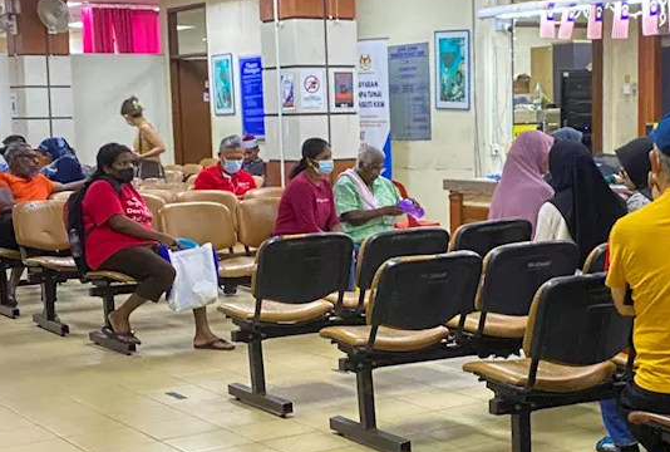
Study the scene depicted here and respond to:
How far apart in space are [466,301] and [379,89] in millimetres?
8350

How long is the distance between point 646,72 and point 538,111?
1.42m

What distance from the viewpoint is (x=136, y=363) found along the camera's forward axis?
22.7 feet

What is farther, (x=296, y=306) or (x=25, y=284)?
(x=25, y=284)

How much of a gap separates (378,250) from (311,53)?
17.0ft

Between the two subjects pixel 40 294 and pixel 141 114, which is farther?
pixel 141 114

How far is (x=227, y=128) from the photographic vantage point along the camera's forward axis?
1550 centimetres

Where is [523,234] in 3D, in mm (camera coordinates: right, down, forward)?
(1009, 42, 5907)

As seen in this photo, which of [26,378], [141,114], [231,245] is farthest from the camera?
[141,114]

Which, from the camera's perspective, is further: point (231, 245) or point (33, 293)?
point (33, 293)

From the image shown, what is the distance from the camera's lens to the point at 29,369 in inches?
269

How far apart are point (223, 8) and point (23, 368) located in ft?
30.0

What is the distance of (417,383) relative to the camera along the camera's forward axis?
6147 millimetres

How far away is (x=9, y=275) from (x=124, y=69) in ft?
25.1

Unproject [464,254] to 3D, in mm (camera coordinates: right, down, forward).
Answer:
(579, 124, 4942)

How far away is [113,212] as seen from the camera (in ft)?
23.4

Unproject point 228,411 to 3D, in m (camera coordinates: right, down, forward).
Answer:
(-0.53, 0.93, 5.69)

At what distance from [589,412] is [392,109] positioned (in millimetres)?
8117

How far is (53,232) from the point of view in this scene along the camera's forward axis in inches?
328

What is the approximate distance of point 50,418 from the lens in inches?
224

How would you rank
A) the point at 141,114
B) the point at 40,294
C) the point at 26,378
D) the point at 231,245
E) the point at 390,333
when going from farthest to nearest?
the point at 141,114, the point at 40,294, the point at 231,245, the point at 26,378, the point at 390,333

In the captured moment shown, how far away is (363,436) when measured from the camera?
5033 mm

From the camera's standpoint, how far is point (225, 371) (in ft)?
21.7
